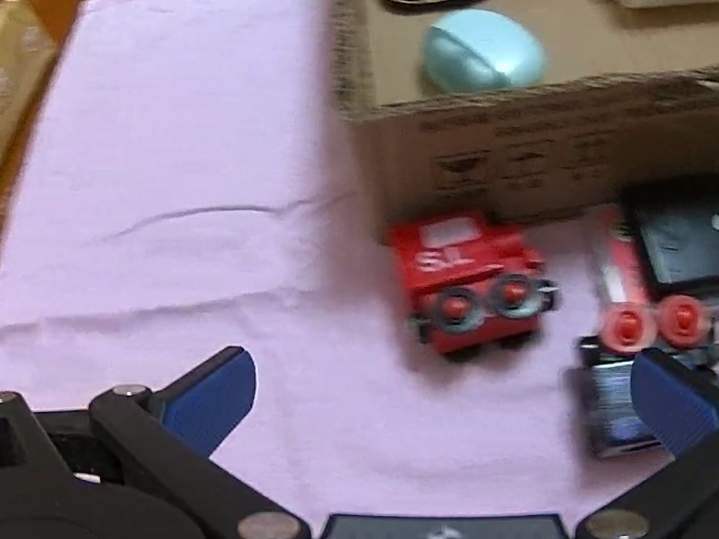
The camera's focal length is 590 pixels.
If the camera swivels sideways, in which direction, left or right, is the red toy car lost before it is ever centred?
left
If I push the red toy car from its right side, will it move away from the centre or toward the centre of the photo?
toward the centre
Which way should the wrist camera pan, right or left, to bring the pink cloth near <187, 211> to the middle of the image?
left
